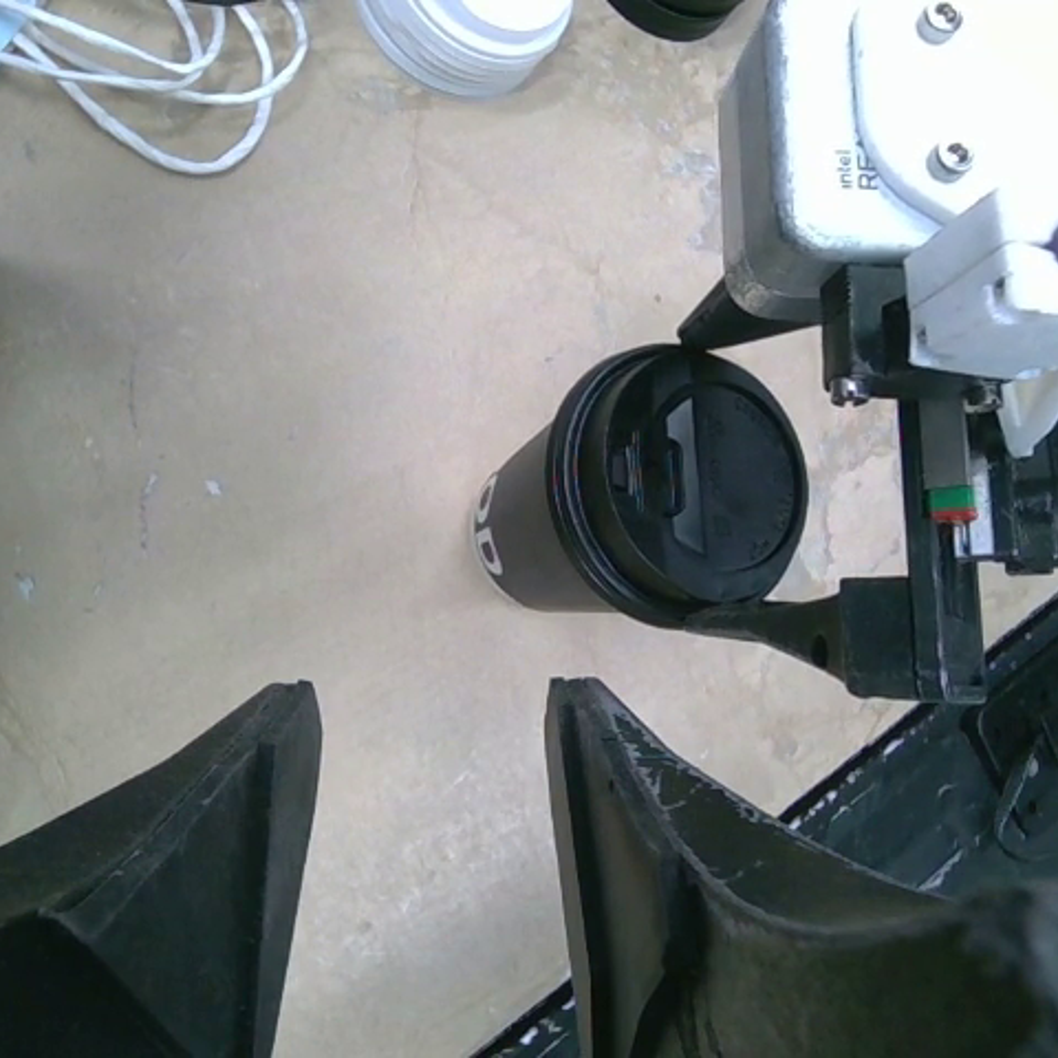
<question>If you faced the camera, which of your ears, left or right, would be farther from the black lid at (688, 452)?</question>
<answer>right</answer>
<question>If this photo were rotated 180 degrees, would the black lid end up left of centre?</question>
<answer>yes</answer>
